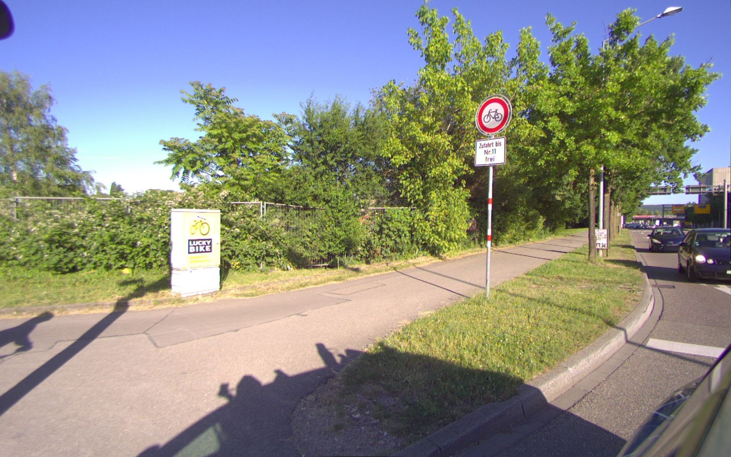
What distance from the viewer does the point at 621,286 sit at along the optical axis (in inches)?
326

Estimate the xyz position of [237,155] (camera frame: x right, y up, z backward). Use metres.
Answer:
(-3.75, 2.00, -11.50)

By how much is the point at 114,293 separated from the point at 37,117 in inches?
1134

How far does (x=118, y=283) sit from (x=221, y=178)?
3.97 m

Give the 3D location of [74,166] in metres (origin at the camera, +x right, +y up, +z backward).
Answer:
(-22.55, 4.36, -29.73)

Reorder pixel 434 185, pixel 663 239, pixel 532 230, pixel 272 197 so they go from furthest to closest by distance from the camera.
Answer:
pixel 532 230 → pixel 663 239 → pixel 434 185 → pixel 272 197

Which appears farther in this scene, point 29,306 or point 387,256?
point 387,256

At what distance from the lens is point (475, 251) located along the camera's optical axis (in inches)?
652

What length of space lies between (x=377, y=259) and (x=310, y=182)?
3502mm

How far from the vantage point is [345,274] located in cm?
931

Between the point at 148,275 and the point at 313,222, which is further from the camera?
the point at 313,222

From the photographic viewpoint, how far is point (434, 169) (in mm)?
13083

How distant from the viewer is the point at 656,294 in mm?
8030

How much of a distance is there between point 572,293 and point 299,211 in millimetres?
7688

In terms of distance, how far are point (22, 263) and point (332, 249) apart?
29.2 ft

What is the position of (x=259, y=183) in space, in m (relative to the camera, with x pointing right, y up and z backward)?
(-2.92, 1.12, -10.93)

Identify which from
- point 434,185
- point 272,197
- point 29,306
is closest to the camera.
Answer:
point 29,306

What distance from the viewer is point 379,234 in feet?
44.4

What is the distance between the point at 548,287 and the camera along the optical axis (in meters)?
8.08

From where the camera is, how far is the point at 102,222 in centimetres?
965

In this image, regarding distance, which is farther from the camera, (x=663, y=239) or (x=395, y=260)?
(x=663, y=239)

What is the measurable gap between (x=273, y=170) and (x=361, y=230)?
3672mm

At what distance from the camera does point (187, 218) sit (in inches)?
253
